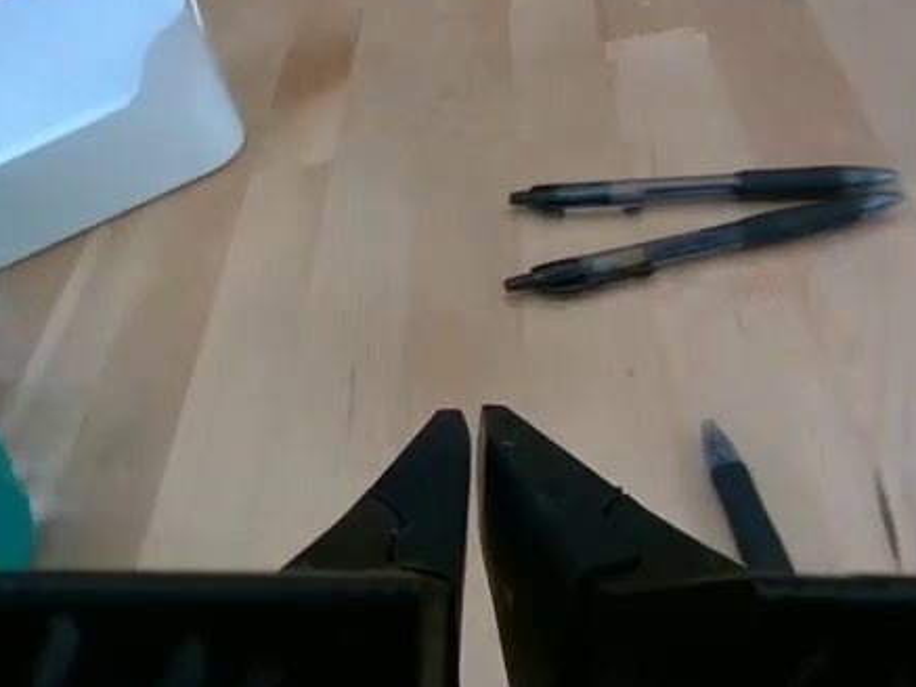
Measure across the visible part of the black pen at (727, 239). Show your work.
Physical size ≈ 14.5 cm
Endpoints: (505, 291), (899, 200)
Size in the image = √((899 - 505)² + (291 - 200)²) = 404 px
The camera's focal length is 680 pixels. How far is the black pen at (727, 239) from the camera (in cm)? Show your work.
Depth = focal length × physical size / size in the image = 680 × 14.5 / 404 = 24.4 cm
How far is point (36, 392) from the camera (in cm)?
30.7
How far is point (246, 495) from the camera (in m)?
0.24
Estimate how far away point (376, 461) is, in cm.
24.0
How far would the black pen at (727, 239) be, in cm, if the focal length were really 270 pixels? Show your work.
Depth = focal length × physical size / size in the image = 270 × 14.5 / 404 = 9.7 cm
